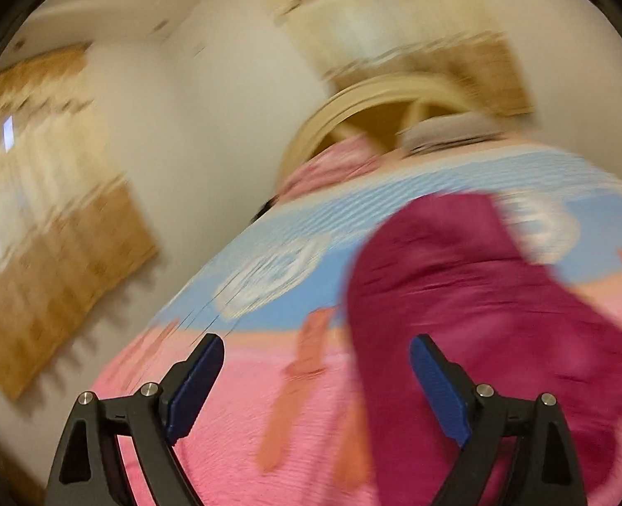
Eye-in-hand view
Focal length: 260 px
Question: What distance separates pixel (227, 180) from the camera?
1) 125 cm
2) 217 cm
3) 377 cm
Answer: 2)

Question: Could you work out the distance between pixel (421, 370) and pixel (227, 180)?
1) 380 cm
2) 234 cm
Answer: 2)

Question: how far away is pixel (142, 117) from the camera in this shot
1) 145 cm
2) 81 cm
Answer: 1)

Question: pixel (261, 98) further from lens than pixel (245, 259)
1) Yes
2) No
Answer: 1)

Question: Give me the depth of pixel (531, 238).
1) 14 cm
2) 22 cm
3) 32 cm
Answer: 3)

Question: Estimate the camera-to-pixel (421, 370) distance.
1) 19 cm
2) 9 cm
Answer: 2)

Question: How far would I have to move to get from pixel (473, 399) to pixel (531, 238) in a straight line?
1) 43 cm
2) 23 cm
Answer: 1)

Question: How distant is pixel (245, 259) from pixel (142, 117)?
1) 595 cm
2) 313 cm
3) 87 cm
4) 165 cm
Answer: 4)

